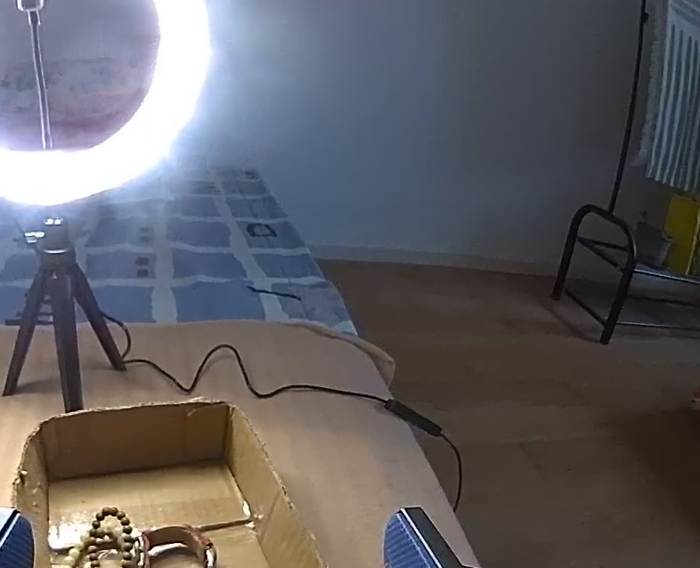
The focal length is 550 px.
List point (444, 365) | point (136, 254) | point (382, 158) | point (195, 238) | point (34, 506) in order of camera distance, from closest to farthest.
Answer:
point (34, 506) → point (136, 254) → point (195, 238) → point (444, 365) → point (382, 158)

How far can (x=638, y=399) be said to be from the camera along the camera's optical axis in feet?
4.570

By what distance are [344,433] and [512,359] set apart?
3.465ft

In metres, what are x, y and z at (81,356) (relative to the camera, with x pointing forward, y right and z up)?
(0.561, -0.301, -0.078)

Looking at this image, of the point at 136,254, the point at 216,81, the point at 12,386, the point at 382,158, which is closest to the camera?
the point at 12,386

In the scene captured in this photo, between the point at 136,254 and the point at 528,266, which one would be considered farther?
the point at 528,266

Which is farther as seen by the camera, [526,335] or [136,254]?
[526,335]

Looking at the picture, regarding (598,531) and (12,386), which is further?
(598,531)

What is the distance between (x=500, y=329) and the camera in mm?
1635

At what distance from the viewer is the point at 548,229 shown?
210.9 centimetres

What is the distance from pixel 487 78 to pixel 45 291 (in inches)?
68.06

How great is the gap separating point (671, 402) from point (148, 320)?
1467 mm

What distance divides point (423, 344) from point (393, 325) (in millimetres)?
119

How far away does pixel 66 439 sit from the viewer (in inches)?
14.68

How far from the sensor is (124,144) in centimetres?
39.2

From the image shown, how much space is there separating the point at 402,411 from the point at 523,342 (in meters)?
1.106

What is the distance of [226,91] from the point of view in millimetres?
1612

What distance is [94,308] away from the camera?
0.491m

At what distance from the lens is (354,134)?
178.3cm

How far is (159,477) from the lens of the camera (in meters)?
0.406

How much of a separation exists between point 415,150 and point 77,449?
165.4cm

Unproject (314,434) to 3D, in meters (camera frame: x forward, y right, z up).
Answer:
(0.514, -0.032, -0.144)

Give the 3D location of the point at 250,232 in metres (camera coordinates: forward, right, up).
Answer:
(1.088, -0.196, 0.104)
